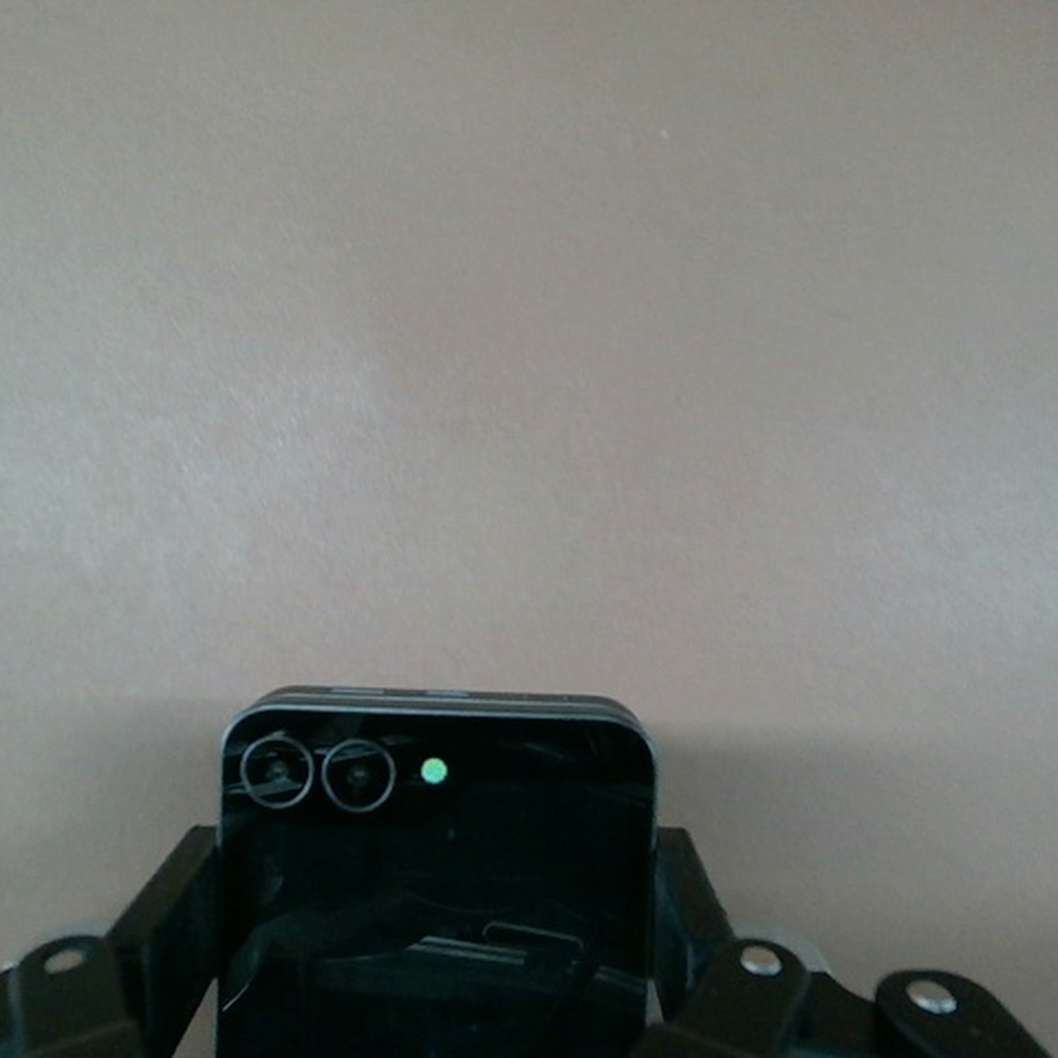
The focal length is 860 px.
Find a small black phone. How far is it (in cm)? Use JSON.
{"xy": [437, 854], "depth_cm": 13.5}
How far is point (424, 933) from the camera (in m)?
0.135
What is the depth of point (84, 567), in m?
0.186
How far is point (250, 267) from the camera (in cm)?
19.7
